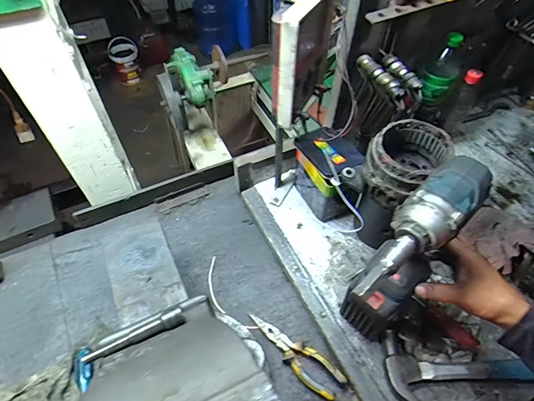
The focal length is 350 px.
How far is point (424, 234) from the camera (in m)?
0.40
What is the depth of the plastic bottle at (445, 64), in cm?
69.8
